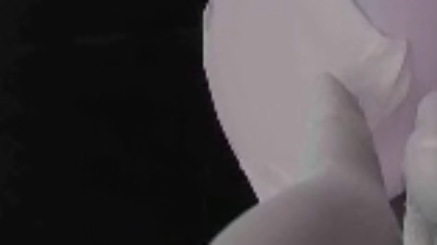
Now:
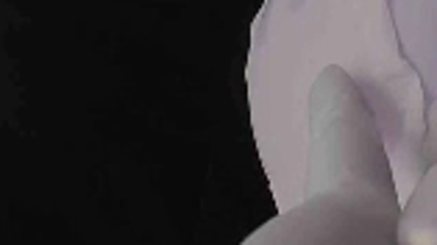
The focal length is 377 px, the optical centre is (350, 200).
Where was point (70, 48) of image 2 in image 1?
[59, 113]
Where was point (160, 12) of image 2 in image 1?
[141, 63]
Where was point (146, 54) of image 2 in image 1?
[131, 105]
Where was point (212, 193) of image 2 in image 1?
[210, 226]
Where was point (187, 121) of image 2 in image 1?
[178, 161]
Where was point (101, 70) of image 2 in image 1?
[90, 129]
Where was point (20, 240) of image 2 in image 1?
out of view
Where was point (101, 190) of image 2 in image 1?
[101, 243]
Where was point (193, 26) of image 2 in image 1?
[174, 70]
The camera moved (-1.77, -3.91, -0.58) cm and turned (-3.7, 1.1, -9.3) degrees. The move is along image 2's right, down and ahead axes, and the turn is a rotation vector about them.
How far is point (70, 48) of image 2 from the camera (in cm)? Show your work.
Match in image 1: (59, 113)
Lens distortion: too large to triangulate
Depth ≈ 69.6 cm
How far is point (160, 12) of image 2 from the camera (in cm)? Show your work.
Match in image 1: (141, 63)
Lens distortion: too large to triangulate
Depth ≈ 75.8 cm
